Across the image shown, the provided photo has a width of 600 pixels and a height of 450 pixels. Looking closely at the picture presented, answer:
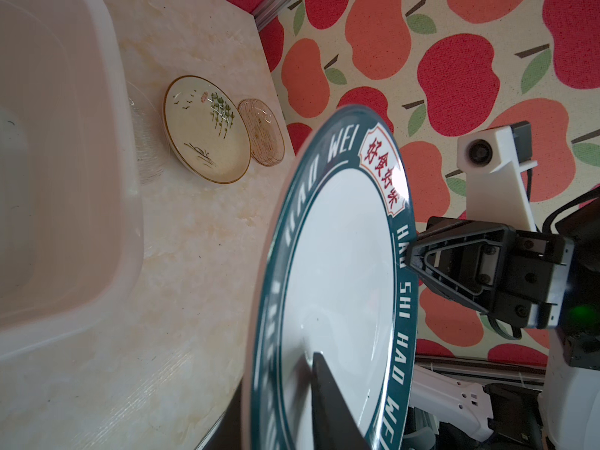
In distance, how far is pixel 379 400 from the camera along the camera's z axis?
6.53 inches

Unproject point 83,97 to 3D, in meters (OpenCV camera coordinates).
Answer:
(-0.166, -0.092, 0.182)

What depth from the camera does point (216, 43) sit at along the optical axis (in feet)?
1.71

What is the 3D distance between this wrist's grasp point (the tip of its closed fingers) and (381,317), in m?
0.10

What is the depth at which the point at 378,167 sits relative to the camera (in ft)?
0.48

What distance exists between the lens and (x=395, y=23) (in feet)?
1.85

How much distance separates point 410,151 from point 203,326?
57.4cm

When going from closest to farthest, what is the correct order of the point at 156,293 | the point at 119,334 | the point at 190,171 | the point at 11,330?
1. the point at 11,330
2. the point at 119,334
3. the point at 156,293
4. the point at 190,171

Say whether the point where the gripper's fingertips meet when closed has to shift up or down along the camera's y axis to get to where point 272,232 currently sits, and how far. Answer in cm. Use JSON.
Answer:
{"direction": "up", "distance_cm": 4.7}

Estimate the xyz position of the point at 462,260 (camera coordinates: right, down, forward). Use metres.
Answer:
(0.133, 0.027, 0.215)

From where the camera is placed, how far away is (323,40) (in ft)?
2.11

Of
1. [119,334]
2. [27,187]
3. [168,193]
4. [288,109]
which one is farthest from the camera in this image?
[288,109]

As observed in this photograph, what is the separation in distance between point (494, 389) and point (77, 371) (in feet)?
1.95

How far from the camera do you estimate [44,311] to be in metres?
0.13

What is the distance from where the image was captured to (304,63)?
26.86 inches

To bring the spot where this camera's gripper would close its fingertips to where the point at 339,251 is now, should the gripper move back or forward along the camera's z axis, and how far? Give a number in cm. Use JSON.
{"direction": "forward", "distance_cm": 2.9}

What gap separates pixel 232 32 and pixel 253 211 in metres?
0.40

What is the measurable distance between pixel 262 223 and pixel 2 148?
379 mm

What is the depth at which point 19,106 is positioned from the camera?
0.815 ft

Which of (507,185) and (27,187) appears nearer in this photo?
(507,185)

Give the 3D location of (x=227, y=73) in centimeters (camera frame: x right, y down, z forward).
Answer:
(-15.9, -30.8, 53.3)

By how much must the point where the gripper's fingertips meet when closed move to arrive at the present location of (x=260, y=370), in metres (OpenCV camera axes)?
(-0.004, -0.017, -0.035)

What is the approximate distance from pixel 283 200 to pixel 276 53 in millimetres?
797

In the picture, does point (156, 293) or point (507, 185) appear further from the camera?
point (156, 293)

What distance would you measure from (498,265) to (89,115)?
328 millimetres

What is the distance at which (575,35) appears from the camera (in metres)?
0.45
